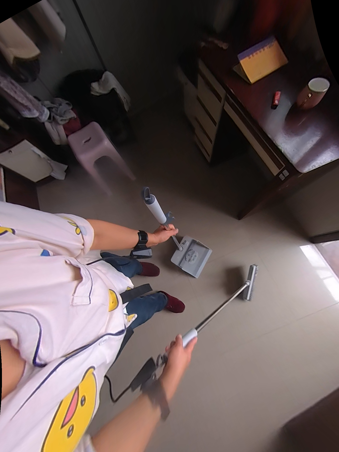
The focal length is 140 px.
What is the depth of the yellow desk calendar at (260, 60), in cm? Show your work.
Edge pixels: (234, 71), (280, 46)
True size ≈ 25.0 cm
Size in pixels = sqrt((280 - 234)^2 + (71 - 46)^2) = 52 px
Distance = focal length * true size / size in pixels = 140 * 25.0 / 52 = 67.3 cm
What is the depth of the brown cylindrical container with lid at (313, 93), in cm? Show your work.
Edge pixels: (325, 78), (300, 108)
True size ≈ 15.5 cm
Size in pixels = sqrt((325 - 300)^2 + (108 - 78)^2) = 39 px
Distance = focal length * true size / size in pixels = 140 * 15.5 / 39 = 55.6 cm
